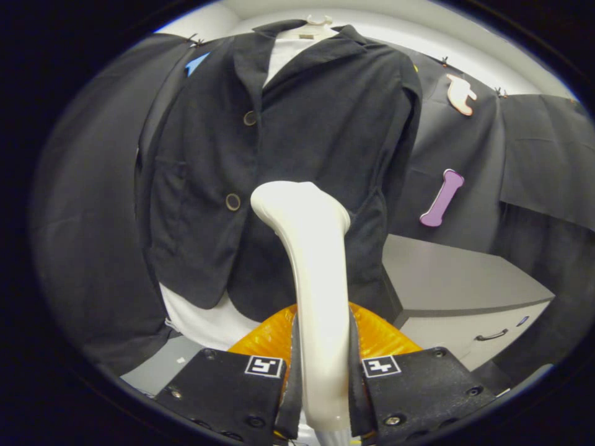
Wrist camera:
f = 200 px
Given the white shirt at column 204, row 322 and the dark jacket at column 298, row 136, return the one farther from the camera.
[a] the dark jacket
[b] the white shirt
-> [b] the white shirt
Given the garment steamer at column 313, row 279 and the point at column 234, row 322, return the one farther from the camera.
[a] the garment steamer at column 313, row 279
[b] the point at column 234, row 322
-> [b] the point at column 234, row 322
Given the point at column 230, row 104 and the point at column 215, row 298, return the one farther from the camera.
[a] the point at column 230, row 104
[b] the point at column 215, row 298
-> [b] the point at column 215, row 298
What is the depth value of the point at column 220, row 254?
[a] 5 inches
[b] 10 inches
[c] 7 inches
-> [b] 10 inches
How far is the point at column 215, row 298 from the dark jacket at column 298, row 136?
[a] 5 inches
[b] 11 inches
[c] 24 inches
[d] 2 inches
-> [b] 11 inches
